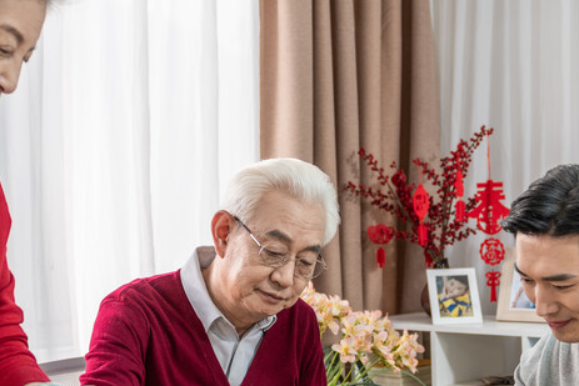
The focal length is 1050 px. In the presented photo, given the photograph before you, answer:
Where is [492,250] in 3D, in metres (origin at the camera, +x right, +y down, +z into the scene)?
(0.68, 0.19, 3.55)

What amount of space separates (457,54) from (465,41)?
5 cm

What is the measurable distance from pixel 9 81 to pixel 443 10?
2781 mm

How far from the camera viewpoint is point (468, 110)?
392cm

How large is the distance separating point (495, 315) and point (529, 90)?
31.4 inches

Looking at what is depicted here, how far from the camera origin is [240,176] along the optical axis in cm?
217

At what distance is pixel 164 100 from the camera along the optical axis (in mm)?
3291

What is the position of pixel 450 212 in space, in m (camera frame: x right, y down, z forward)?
(0.56, 0.07, 3.65)

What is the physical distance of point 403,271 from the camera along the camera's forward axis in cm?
382

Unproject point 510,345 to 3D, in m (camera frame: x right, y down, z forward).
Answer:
(0.78, 0.54, 3.71)

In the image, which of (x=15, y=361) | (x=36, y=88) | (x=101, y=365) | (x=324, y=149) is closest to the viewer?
(x=15, y=361)

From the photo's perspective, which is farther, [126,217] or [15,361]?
[126,217]

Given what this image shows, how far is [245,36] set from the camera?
139 inches

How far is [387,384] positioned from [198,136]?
1.05 meters

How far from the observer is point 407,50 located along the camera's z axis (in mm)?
3893

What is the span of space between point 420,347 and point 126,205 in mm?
975

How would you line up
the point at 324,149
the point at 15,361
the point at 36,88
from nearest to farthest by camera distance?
the point at 15,361 → the point at 36,88 → the point at 324,149

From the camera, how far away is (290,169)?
7.00ft

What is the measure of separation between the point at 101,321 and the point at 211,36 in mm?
1452

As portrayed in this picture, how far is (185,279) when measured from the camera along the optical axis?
2.23 meters

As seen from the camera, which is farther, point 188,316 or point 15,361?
point 188,316

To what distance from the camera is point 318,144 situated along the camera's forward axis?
356 centimetres

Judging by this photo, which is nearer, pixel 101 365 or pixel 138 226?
pixel 101 365
